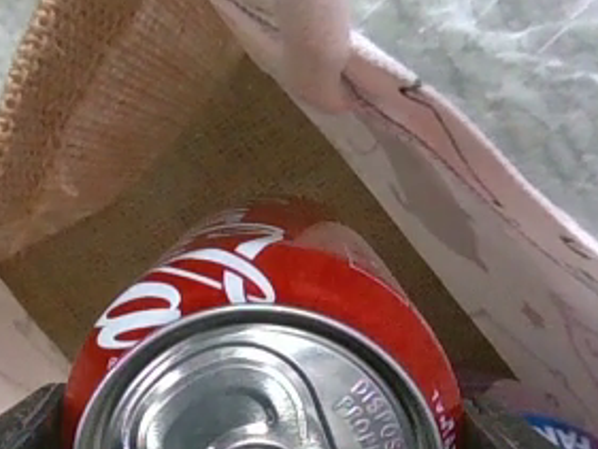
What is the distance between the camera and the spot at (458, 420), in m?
0.127 meters

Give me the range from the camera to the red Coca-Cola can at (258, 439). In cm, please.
11.6 centimeters

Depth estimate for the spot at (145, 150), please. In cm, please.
22.2 centimeters

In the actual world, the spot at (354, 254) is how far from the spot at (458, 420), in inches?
1.5 inches

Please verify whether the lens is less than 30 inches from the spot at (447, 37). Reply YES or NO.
YES

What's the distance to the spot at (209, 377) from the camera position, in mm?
117 millimeters

